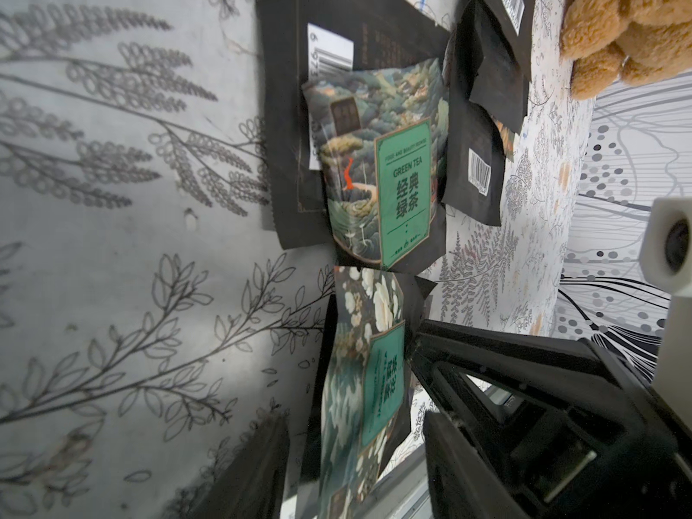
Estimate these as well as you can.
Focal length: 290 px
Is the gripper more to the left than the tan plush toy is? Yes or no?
Yes
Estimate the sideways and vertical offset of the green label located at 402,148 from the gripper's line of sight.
19 millimetres right, 74 millimetres up
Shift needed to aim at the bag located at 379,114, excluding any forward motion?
9 millimetres right, 85 millimetres up
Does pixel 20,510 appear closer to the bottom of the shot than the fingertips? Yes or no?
Yes
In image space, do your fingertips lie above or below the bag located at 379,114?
Below
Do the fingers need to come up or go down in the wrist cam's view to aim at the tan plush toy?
Up
